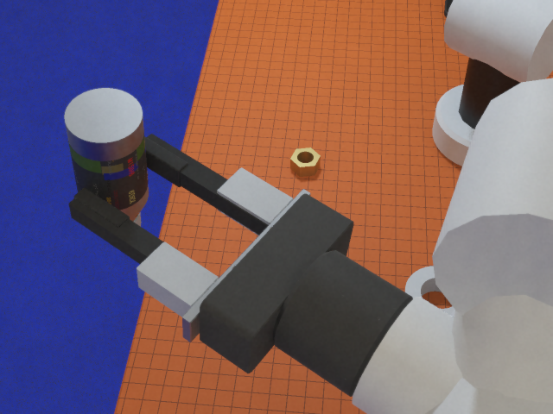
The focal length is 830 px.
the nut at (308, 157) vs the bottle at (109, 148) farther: nut
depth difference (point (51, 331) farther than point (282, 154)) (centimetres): 78
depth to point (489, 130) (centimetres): 40
